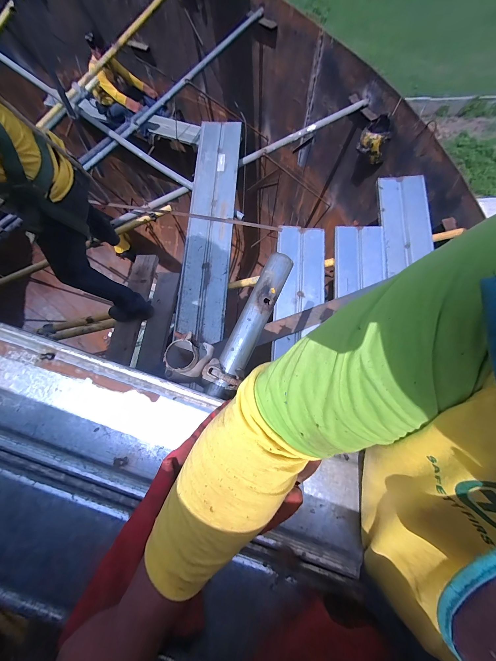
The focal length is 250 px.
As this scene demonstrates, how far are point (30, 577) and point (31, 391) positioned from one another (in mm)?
212

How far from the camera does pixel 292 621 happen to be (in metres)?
0.297

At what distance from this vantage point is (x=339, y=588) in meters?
0.314

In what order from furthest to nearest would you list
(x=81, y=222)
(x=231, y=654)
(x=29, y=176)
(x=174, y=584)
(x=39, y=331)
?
(x=39, y=331) → (x=81, y=222) → (x=29, y=176) → (x=231, y=654) → (x=174, y=584)

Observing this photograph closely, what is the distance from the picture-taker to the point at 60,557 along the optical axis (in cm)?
30.0

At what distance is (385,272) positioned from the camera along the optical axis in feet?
4.963

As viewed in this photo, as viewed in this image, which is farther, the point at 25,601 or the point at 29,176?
the point at 29,176

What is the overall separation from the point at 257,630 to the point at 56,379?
394 millimetres

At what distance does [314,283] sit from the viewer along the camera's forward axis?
1506 mm

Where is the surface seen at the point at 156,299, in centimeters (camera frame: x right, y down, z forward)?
(-53.6, -18.2, 149.5)

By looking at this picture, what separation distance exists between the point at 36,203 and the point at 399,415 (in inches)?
48.37

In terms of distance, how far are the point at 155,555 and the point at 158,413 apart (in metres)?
0.151

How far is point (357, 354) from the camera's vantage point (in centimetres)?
18.4

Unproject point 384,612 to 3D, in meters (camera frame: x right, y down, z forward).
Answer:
(0.172, 0.356, 0.322)

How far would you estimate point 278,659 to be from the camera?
284mm

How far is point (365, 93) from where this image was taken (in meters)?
1.866

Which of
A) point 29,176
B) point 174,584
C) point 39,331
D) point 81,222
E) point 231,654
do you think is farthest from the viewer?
point 39,331

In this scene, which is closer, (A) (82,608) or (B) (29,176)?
(A) (82,608)

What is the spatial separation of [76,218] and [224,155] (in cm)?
115.2

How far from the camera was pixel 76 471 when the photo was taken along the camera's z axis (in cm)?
32.6

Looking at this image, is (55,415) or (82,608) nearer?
(82,608)

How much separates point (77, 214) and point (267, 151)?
1460 mm

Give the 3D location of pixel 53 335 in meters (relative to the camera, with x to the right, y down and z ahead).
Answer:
(-1.167, 0.031, 1.530)
